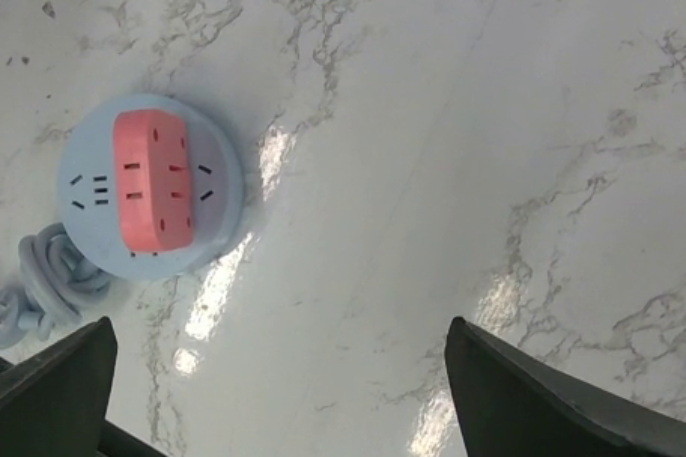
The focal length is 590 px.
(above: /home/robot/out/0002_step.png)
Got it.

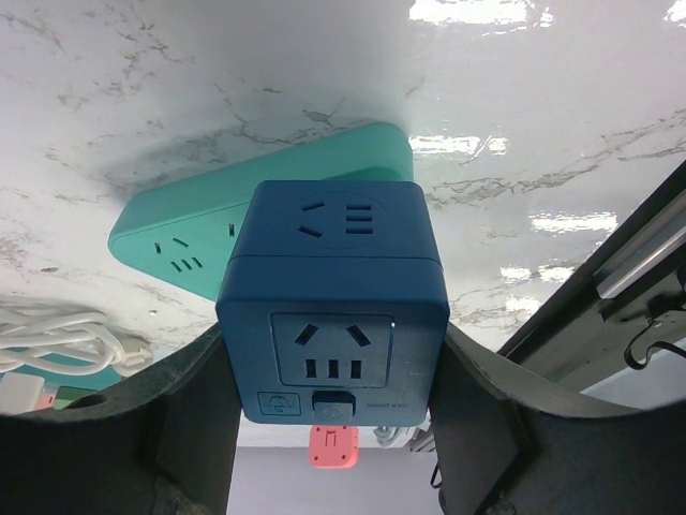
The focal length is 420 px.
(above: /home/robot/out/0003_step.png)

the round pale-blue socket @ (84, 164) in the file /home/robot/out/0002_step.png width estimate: 104 mm
